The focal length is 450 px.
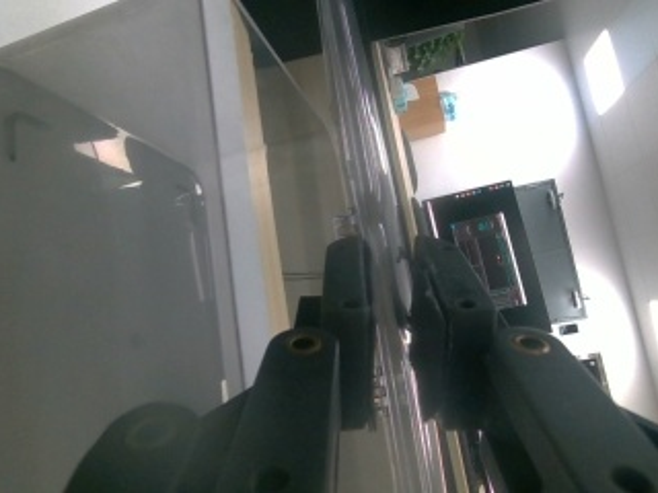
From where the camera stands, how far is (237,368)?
311 mm

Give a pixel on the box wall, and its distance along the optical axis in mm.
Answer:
(89, 286), 201 mm

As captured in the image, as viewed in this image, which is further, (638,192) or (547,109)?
(547,109)

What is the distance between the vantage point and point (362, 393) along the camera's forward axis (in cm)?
7.8

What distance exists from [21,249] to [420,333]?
158 mm

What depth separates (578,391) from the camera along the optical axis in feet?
0.193

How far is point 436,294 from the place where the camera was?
3.23 inches

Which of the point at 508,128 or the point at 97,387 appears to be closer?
the point at 97,387

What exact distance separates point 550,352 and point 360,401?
0.106ft

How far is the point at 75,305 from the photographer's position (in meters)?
0.191

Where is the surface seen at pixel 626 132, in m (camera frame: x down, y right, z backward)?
(-0.874, 2.277, -3.295)

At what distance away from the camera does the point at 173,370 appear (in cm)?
24.7

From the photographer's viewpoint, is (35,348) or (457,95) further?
(457,95)

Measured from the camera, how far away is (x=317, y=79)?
1588 mm

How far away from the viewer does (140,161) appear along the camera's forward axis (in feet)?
0.838

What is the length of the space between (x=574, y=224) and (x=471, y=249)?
8.629 ft

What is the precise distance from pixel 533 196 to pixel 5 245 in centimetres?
423.5

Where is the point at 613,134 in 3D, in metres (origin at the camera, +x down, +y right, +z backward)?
(-0.901, 2.291, -3.465)
